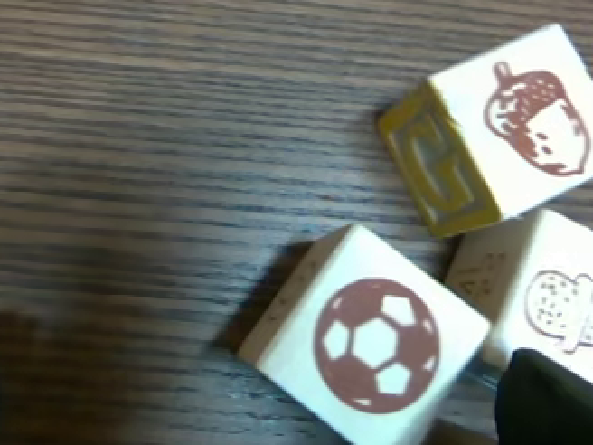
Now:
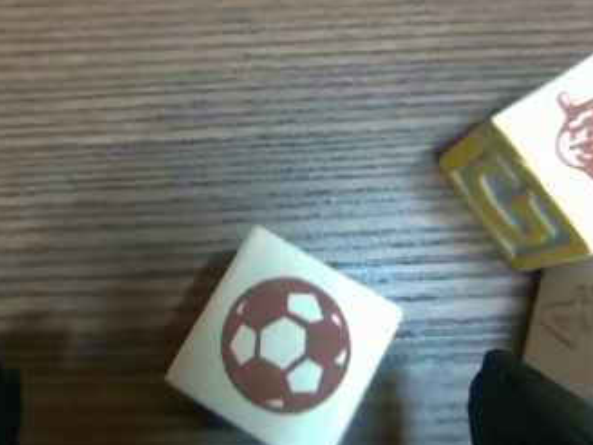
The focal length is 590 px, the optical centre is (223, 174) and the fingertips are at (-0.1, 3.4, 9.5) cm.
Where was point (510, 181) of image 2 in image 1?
[438, 144]
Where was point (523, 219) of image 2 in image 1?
[446, 185]
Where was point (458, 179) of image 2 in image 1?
[392, 141]
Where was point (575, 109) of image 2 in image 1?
[510, 79]
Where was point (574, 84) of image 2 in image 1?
[513, 56]
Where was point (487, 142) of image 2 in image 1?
[422, 102]
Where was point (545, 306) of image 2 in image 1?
[456, 272]
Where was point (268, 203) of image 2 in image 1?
[203, 139]
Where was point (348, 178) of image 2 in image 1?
[285, 126]
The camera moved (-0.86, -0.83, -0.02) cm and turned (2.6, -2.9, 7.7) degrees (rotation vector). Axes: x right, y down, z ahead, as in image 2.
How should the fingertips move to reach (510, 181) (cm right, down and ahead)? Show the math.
Match in image 1: (438, 144)
Lens distortion: small
With the camera's turn undone = (438, 144) rotated by (-2.6, 2.9, -7.7) degrees = (468, 139)
Shift in x = 468 − 510 = -42 px
Pixels from centre = 468 − 223 = 245 px
Depth = (focal length × move right − pixels from centre × move ahead) ÷ shift = (590 × (-0.86) − 245 × (-0.02)) ÷ (-42) = (-507.4 − (-4.9)) ÷ (-42) = -502.5 ÷ (-42) = 12.0 cm
Right of the camera = (x − centre x) × depth ÷ focal length = (510 − 223) × 12.0 ÷ 590 = 5.8 cm
Down from the camera = (y − centre y) × depth ÷ focal length = (181 − 174) × 12.0 ÷ 590 = 0.1 cm
From the fingertips = (right, down, depth) − fingertips = (5.8, 0.1, 12.0) − (-0.1, 3.4, 9.5) = (5.9, -3.3, 2.5) cm
Would closing now pinch that exact spot? no
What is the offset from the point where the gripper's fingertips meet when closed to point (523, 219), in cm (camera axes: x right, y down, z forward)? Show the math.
Match in image 1: (446, 185)
Lens distortion: small
With the camera's turn undone = (446, 185) rotated by (-2.6, 2.9, -7.7) degrees = (482, 180)
Shift in x = 482 − 523 = -41 px
Pixels from centre = 482 − 223 = 259 px
Depth = (focal length × move right − pixels from centre × move ahead) ÷ shift = (590 × (-0.86) − 259 × (-0.02)) ÷ (-41) = (-507.4 − (-5.18)) ÷ (-41) = -502.22 ÷ (-41) = 12.2 cm
Right of the camera = (x − centre x) × depth ÷ focal length = (523 − 223) × 12.2 ÷ 590 = 6.2 cm
Down from the camera = (y − centre y) × depth ÷ focal length = (219 − 174) × 12.2 ÷ 590 = 0.9 cm
From the fingertips = (right, down, depth) − fingertips = (6.2, 0.9, 12.2) − (-0.1, 3.4, 9.5) = (6.3, -2.5, 2.7) cm
Would closing now pinch that exact spot? no
